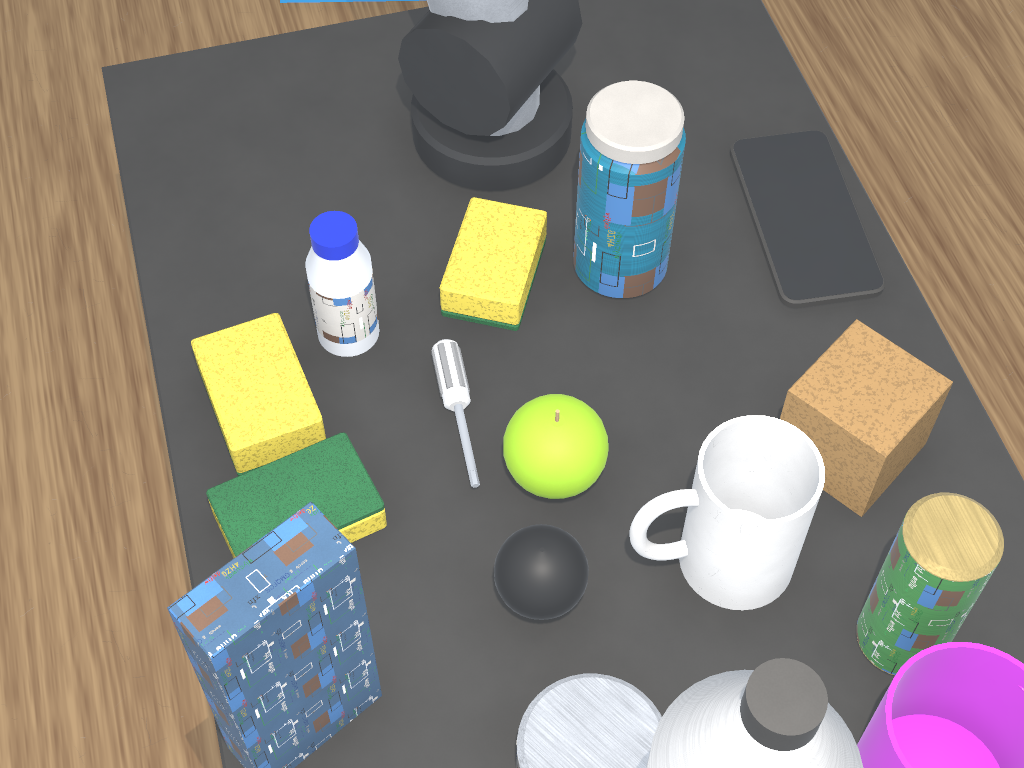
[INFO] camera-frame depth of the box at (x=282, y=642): 72.6 centimetres
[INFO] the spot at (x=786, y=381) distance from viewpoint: 99.6 centimetres
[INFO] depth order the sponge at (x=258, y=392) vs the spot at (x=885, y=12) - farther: the spot at (x=885, y=12)
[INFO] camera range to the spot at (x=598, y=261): 100.3 centimetres
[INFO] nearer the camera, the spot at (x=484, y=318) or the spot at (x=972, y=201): the spot at (x=484, y=318)
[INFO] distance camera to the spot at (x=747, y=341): 101.5 centimetres
